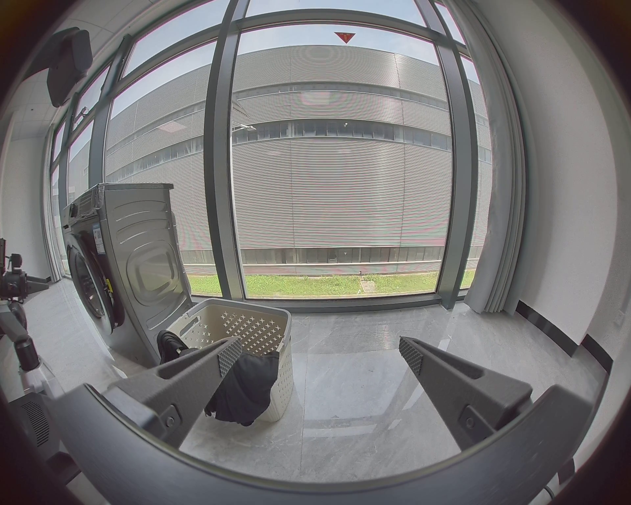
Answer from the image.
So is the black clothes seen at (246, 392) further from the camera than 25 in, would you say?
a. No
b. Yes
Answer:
a
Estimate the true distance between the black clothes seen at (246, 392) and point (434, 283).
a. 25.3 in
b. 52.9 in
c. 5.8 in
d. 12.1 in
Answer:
b
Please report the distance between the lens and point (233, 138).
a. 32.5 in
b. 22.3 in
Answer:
a
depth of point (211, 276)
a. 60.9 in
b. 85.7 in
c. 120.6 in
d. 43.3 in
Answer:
d
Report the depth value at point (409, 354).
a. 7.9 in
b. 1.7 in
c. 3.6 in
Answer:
c
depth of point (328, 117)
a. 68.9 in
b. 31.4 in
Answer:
b
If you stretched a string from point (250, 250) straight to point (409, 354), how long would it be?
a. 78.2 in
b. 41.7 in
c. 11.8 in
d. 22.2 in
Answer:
b
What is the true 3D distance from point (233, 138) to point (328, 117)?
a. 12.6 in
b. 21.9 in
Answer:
b
